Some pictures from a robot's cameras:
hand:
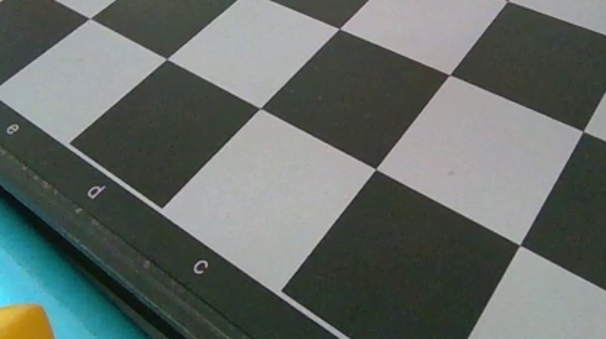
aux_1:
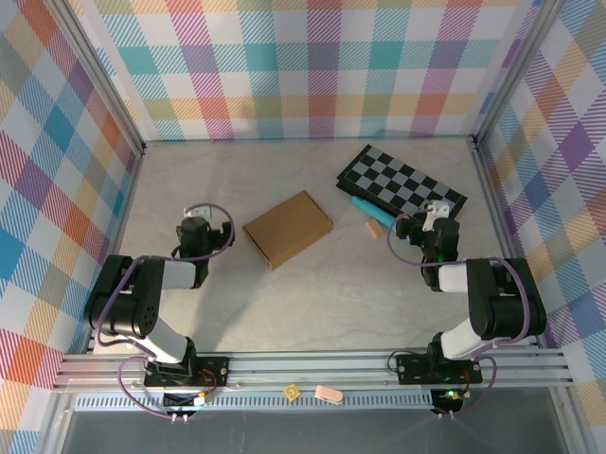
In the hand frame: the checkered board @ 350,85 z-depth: 0.169 m
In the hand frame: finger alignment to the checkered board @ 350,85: right by 0.005 m; up by 0.006 m
